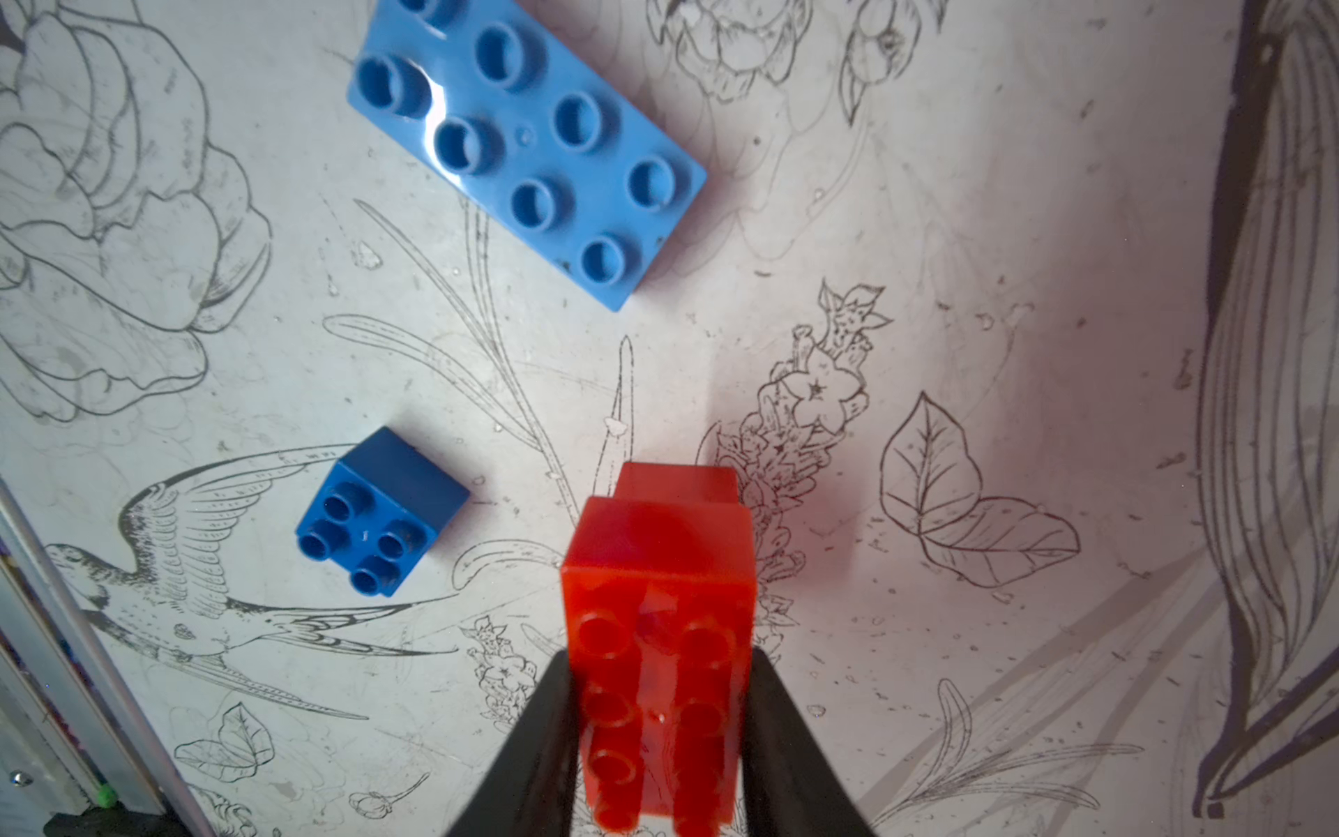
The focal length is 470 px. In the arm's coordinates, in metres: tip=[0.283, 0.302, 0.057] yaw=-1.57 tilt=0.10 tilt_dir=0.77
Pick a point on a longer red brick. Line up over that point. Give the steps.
Longer red brick: at (660, 638)
Going straight down, the gripper lands at: (660, 679)
Error right in the picture: about 0.000 m
Error up in the picture: about 0.020 m
Picture right, in the arm's axes = (cos(yaw), sin(yaw)) = (cos(-1.57), sin(-1.57)) = (0.001, -1.000)
Picture up, in the arm's axes = (-sin(yaw), cos(yaw)) = (1.000, 0.001)
Move = error right * picture right + error up * picture up = 0.000 * (0.001, -1.000) + 0.020 * (1.000, 0.001) = (0.020, 0.000) m
Target = tip + move = (0.283, 0.302) + (0.020, 0.000) = (0.303, 0.302) m
Distance to move = sqrt(0.020^2 + 0.000^2) = 0.02000 m
Lined up to begin with (within 0.02 m)? 0.02000 >= 0.02, so no
